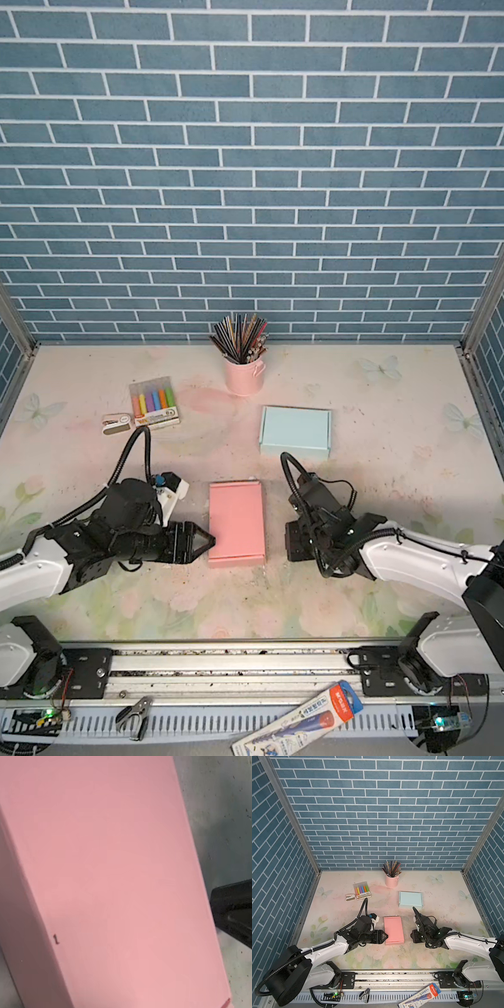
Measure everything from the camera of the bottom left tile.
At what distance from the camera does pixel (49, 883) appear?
Roughly 9.9cm.
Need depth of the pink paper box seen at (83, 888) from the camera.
About 10.9cm from the camera.
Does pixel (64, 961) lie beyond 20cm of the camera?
no
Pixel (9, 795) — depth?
About 9.4cm.
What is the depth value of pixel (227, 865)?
Pixel (227, 865) sits about 29.0cm away.
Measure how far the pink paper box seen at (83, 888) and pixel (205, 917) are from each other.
Somewhere around 8.6cm.
